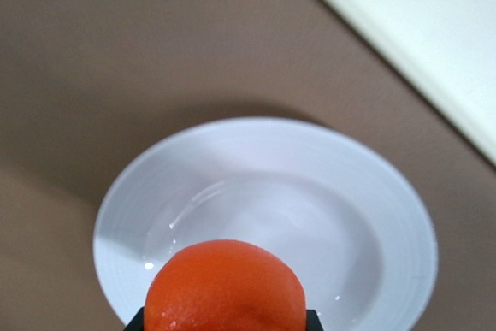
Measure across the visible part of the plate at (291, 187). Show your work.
Actual size ≈ 19.8 cm
Edge pixels: (102, 205), (436, 256)
Size in pixels = √((436 − 102)² + (256 − 205)²) = 338 px
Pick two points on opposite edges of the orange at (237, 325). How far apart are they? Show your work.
Actual size ≈ 6.3 cm
Edge pixels: (144, 325), (305, 325)
Size in pixels = 305 − 144 = 161 px
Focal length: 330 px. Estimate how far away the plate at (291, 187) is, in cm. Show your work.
Depth = focal length × actual size ÷ size in pixels = 330 × 19.8 ÷ 338 = 19.3 cm
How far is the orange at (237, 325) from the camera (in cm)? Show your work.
Depth = focal length × actual size ÷ size in pixels = 330 × 6.3 ÷ 161 = 12.9 cm
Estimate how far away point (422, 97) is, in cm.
17.8
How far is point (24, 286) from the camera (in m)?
0.266
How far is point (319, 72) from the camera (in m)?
0.177
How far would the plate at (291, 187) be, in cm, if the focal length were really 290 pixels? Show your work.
Depth = focal length × actual size ÷ size in pixels = 290 × 19.8 ÷ 338 = 17.0 cm
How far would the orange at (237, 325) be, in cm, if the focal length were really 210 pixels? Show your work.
Depth = focal length × actual size ÷ size in pixels = 210 × 6.3 ÷ 161 = 8.2 cm
